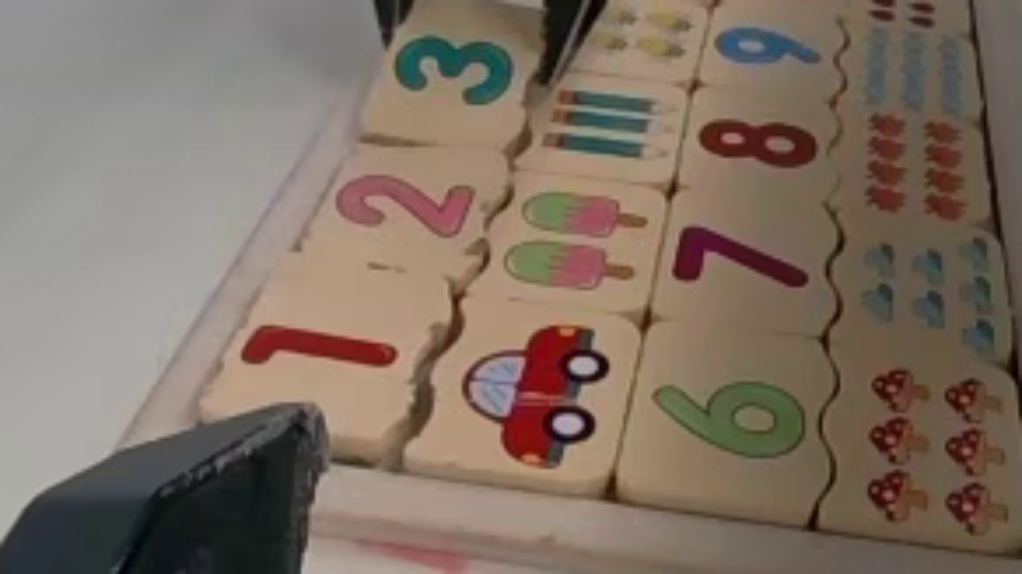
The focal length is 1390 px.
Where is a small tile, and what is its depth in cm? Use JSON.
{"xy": [726, 414], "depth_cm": 19.6}
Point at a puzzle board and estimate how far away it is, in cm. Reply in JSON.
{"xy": [743, 344], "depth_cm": 20.8}
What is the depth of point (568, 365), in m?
0.201
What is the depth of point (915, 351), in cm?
21.1
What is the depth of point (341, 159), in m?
0.243
